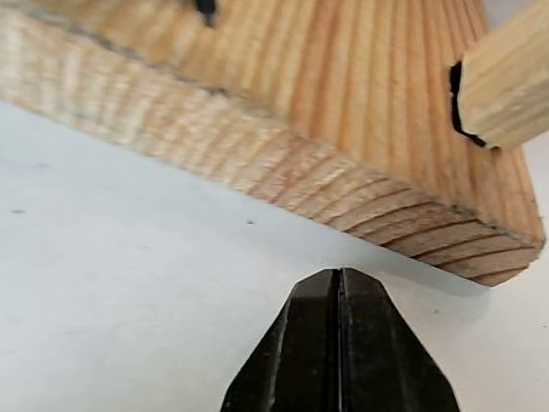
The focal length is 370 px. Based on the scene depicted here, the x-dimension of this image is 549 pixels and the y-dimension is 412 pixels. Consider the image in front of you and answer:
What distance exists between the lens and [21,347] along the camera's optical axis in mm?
72

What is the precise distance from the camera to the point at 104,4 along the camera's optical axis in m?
0.09

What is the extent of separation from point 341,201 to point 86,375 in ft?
0.23

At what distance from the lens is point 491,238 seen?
103 mm

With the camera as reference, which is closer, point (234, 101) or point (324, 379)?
point (324, 379)

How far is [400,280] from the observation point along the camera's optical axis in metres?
0.11

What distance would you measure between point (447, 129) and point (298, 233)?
0.06m

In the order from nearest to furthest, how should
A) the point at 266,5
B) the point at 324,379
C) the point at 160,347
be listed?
1. the point at 324,379
2. the point at 160,347
3. the point at 266,5

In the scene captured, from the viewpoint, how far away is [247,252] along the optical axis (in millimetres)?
96

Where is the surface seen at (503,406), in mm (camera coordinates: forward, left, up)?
(91, -65, -57)

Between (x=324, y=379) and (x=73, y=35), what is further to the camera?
(x=73, y=35)

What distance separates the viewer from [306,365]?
0.195ft

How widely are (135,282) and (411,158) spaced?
7.7 cm

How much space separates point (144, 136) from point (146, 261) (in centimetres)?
3.1

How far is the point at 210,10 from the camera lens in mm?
101

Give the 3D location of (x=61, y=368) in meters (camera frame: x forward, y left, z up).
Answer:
(0.072, 0.039, -0.031)

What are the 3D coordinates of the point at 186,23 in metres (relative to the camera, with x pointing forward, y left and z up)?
(0.095, 0.020, 0.041)

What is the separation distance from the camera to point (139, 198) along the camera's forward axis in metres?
0.10

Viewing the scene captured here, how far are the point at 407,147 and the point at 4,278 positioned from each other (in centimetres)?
9.8

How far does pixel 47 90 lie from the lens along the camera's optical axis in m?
0.09

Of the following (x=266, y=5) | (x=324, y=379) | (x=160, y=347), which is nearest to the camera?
(x=324, y=379)

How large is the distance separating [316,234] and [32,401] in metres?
0.07

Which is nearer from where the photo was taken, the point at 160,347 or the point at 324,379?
the point at 324,379
